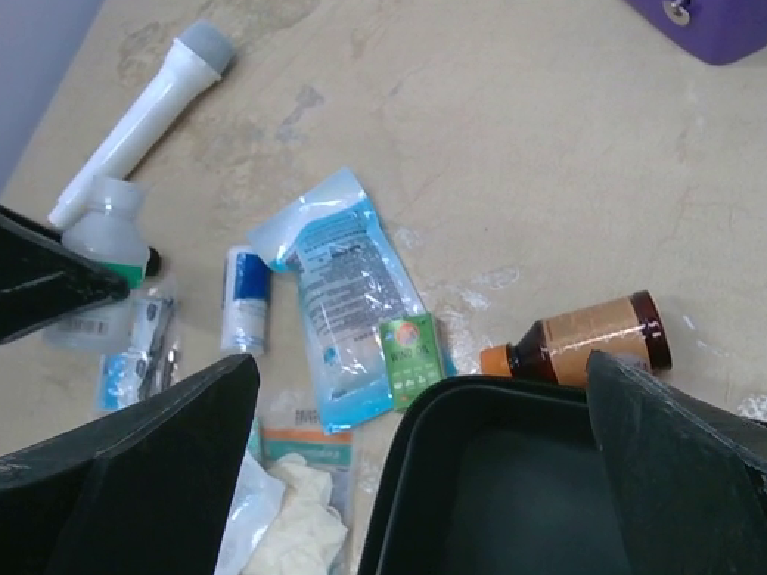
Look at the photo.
[request] gripper to the brown bottle at column 623, row 328: go left or go right? Answer in a sentence.
[reply] The brown bottle at column 623, row 328 lies to the gripper's right.
[request] Give the lateral move that would center the gripper on the white bottle at column 105, row 236. No need to be exact. Answer in a sentence.
[reply] The lateral shift required before the jaws line up with the white bottle at column 105, row 236 is 177 mm left.
[request] Give me the depth of the white bottle at column 105, row 236. No need to be exact. Answer in a sentence.
[reply] Relative to the camera, the white bottle at column 105, row 236 sits at a depth of 322 mm.
[request] Along the direction of approach, how far does the brown bottle at column 623, row 328 lie ahead of the tips? No need to be exact. Answer in a sentence.
[reply] Ignoring sideways offset, the brown bottle at column 623, row 328 is ahead of the fingertips along the gripper's pointing direction by 97 mm.
